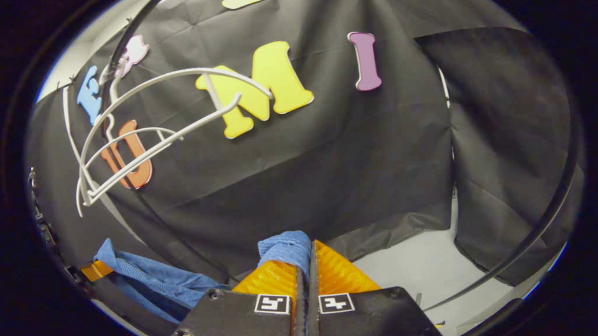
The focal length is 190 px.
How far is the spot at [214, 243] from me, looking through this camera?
767 mm

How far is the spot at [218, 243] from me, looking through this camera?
770 mm

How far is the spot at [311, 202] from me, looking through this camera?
796 mm

